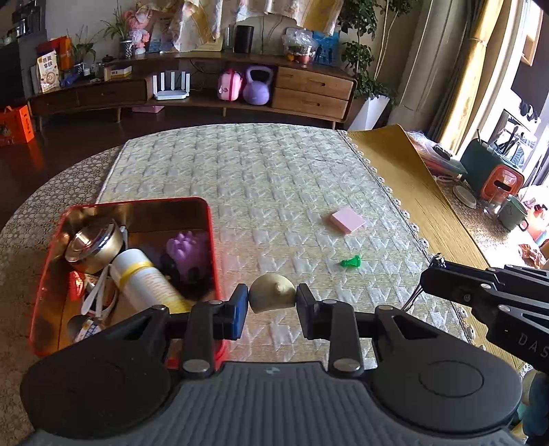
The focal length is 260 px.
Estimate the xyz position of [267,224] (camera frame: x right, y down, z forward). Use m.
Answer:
(-0.006, -0.007, 0.360)

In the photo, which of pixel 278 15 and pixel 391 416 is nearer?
pixel 391 416

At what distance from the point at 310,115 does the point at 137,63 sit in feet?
4.170

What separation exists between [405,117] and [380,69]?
0.397m

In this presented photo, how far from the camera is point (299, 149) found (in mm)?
525

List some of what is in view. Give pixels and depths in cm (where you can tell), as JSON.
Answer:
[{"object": "purple toy", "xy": [189, 252], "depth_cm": 24.2}, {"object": "white bottle", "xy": [144, 281], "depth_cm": 21.1}, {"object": "quilted table mat", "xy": [261, 192], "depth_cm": 40.7}, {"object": "red tin box", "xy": [53, 303]}, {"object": "round metal tin", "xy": [94, 247], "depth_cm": 22.3}, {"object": "beige bun-shaped toy", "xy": [272, 292], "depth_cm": 13.8}]

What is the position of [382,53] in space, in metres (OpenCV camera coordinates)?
(0.772, -1.220, 1.355)

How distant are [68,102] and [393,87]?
2.426 m

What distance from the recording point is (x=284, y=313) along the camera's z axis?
0.882 ft

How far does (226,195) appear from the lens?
1.282 feet

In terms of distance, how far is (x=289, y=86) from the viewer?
1445mm

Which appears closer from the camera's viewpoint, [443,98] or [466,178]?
[466,178]

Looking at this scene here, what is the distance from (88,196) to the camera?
0.350m

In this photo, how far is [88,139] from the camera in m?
1.339

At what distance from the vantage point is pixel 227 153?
47.4 centimetres

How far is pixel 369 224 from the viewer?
39.6cm

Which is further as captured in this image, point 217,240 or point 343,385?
point 217,240

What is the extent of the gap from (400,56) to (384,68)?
178 millimetres
